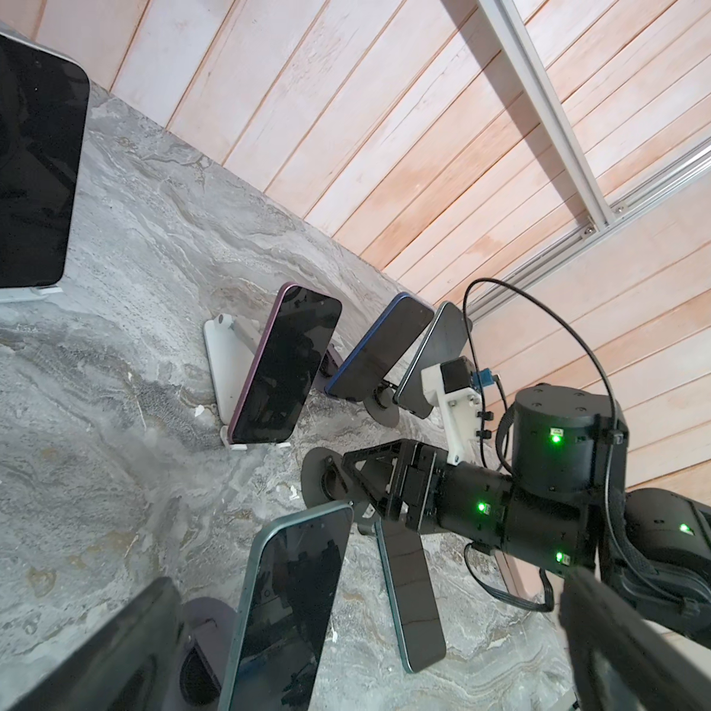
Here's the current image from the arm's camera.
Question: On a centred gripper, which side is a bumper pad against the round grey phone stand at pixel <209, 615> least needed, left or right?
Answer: right

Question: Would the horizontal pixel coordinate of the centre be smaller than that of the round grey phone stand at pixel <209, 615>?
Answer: no

